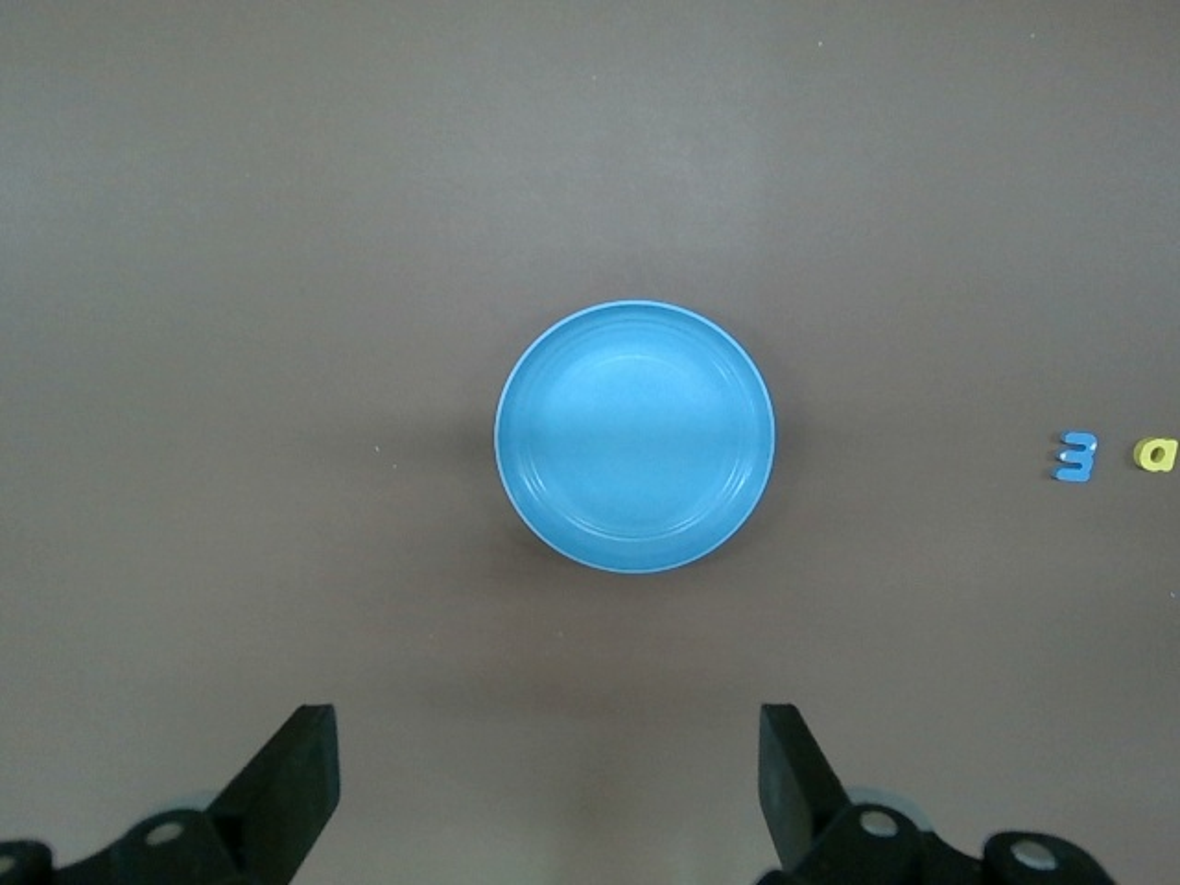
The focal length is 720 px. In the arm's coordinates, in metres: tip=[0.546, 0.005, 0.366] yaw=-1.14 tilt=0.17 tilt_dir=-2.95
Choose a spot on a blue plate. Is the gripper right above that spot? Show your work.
Blue plate: at (633, 419)
Where the gripper would land: (601, 408)
Error right in the image ~ 0.023 m
Error up in the image ~ -0.008 m
Image right, in the arm's axes = (cos(yaw), sin(yaw)) = (cos(-1.14), sin(-1.14)) = (0.418, -0.909)
Image up, in the arm's axes = (-sin(yaw), cos(yaw)) = (0.909, 0.418)
Move = error right * image right + error up * image up = 0.023 * (0.418, -0.909) + (-0.008) * (0.909, 0.418) = (0.002, -0.024) m
Target = tip + move = (0.546, 0.005) + (0.002, -0.024) = (0.548, -0.019) m
Distance to move = sqrt(0.002**2 + (-0.024)**2) = 0.024 m
Lined up (within 0.02 m)? 0.024 >= 0.02, so no
